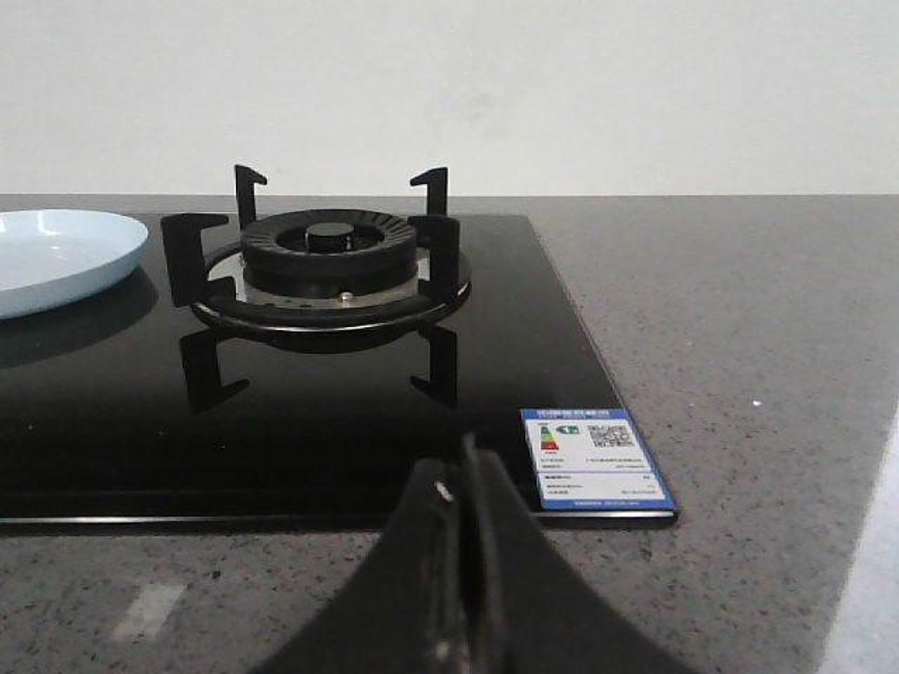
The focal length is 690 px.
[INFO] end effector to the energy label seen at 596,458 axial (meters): 0.130
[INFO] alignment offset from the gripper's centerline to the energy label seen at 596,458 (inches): right 2.1; down 2.8
